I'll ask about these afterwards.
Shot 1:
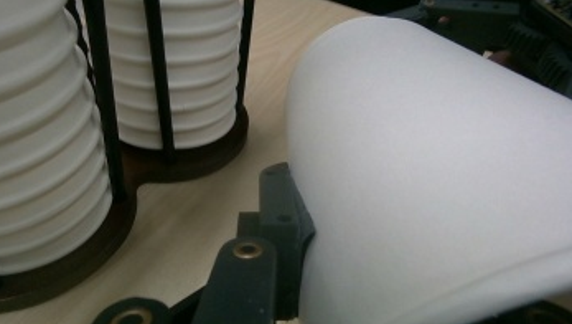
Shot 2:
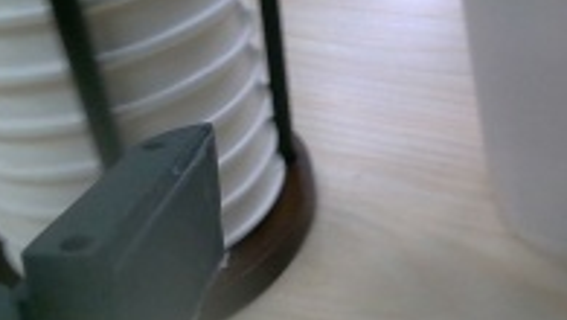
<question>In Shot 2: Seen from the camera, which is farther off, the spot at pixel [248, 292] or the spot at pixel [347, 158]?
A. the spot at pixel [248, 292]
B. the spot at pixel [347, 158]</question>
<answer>B</answer>
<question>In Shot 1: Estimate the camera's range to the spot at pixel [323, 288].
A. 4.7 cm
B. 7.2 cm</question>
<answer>B</answer>
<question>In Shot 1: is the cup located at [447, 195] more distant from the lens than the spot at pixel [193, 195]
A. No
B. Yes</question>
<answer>A</answer>
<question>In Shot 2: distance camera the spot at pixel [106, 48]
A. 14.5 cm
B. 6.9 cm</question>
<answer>A</answer>
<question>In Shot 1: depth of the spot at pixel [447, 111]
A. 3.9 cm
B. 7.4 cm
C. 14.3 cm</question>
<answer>B</answer>
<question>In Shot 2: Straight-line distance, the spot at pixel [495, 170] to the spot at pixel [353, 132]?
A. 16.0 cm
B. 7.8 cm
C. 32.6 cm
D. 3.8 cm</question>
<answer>B</answer>
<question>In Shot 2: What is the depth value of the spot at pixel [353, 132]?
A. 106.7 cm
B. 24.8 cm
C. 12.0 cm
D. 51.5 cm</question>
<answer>B</answer>
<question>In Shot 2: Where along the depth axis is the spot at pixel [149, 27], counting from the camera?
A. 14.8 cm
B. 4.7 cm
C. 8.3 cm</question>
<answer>A</answer>
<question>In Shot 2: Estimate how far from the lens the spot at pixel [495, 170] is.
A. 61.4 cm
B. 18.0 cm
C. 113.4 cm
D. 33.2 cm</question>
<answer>B</answer>
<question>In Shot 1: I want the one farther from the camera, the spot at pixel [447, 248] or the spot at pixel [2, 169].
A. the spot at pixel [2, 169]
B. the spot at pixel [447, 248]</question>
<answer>A</answer>
